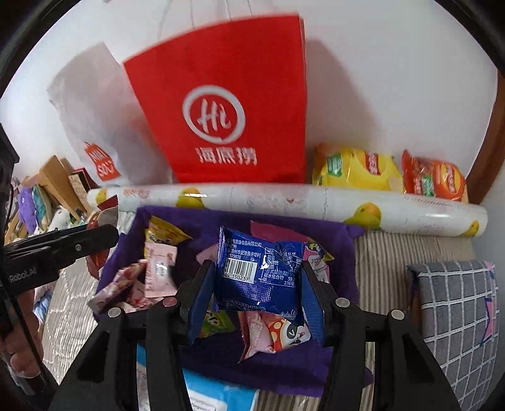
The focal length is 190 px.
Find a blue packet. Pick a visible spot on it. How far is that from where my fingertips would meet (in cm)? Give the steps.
Where the fingertips would meet: pixel (258, 268), depth ≈ 12.9 cm
Blue packet: pixel (258, 273), depth ≈ 10.3 cm
Forward = object depth − fingertip depth = 10.3 − 12.9 = -2.6 cm
Right of the fingertips ≈ 0.0 cm
Down from the fingertips ≈ -0.5 cm
Distance = √(forward² + right² + down²) = √((-2.6)² + 0.0² + (-0.5)²) = 2.6 cm
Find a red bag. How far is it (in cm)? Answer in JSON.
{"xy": [221, 93], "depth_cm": 18.7}
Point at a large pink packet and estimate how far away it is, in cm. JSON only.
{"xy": [160, 284], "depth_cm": 22.5}
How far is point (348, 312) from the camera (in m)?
0.066
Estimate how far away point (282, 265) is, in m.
0.102
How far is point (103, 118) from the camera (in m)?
0.203
